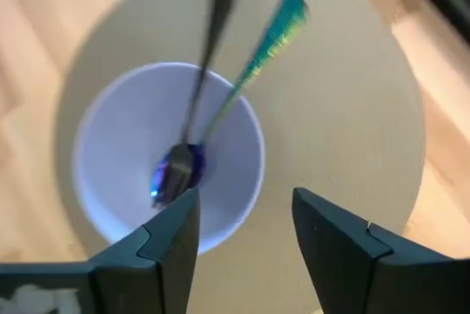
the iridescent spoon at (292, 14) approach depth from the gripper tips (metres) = 0.083
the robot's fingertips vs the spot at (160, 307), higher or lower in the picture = higher
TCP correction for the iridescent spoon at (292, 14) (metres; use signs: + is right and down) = 0.027, -0.074
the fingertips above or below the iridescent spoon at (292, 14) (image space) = below
